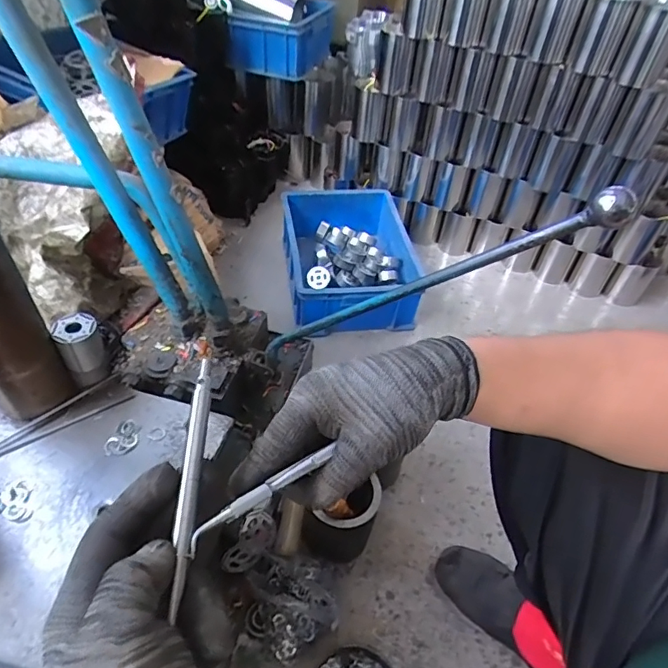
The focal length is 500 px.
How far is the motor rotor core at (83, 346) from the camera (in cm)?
47.2
